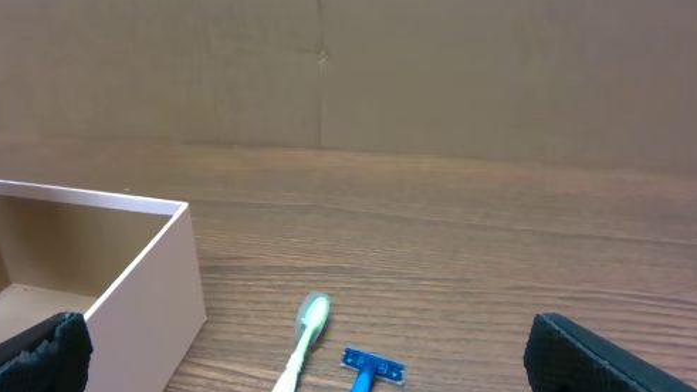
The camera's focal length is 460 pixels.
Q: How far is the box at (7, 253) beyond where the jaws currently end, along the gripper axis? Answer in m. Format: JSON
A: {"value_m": 0.246}
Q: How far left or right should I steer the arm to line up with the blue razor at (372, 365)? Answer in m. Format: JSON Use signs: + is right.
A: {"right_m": 0.046}
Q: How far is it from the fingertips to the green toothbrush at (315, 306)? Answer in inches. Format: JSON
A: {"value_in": 9.9}
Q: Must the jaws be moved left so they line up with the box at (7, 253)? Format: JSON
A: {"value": true}
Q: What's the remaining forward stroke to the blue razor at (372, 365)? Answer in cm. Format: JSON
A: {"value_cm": 14.8}
